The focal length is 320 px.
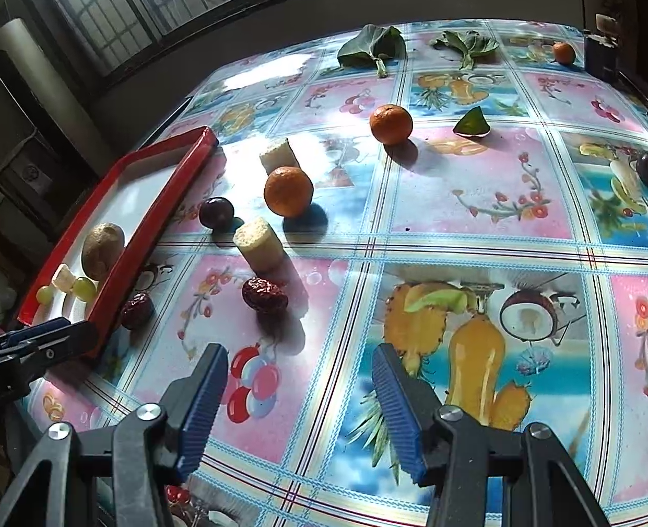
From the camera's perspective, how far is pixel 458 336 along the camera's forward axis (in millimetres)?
144

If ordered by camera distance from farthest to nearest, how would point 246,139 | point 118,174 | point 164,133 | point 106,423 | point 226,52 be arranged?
point 226,52 > point 164,133 > point 118,174 > point 246,139 > point 106,423

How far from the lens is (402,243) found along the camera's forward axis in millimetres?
189

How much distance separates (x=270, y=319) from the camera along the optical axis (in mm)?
184

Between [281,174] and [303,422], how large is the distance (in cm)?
15.7

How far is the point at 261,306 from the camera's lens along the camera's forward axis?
0.175 m

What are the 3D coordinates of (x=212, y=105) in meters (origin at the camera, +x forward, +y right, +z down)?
(0.486, -0.188, -0.275)

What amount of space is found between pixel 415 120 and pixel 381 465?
10.56 inches

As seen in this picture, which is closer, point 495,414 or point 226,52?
point 495,414

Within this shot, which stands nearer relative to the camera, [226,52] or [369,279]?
[369,279]

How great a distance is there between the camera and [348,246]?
20.0 centimetres

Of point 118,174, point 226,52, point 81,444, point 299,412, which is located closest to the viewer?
point 81,444

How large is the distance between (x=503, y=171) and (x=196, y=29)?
1.616 m

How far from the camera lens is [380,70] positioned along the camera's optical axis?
1.157 ft

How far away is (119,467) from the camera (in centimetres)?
4.8

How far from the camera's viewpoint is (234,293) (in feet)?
0.672

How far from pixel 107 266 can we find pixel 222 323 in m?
0.154

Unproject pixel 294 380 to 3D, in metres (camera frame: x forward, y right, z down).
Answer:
(0.155, -0.014, 0.059)

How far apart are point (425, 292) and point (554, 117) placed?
0.740 ft

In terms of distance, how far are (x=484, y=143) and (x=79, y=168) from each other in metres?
1.993

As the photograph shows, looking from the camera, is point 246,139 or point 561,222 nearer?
point 561,222

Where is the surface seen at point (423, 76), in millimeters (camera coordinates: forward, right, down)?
(325, 122, -222)

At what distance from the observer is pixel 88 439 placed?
0.057 m
